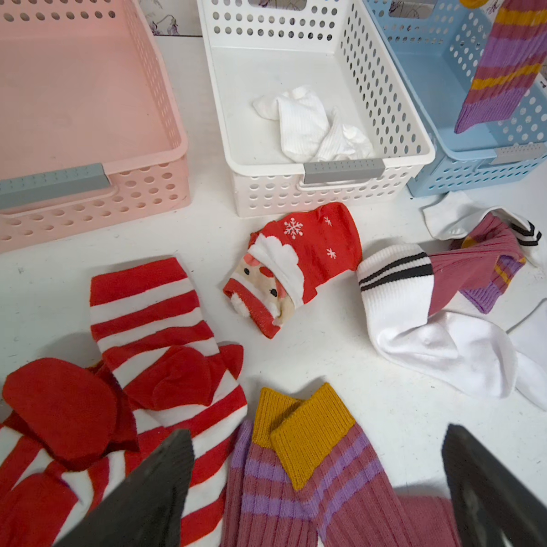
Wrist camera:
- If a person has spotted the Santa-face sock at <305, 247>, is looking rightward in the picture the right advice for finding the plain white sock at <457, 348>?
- Yes
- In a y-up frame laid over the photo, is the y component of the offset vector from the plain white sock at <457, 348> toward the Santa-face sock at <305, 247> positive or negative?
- Positive
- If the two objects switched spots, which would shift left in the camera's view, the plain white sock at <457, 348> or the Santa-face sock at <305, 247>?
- The plain white sock
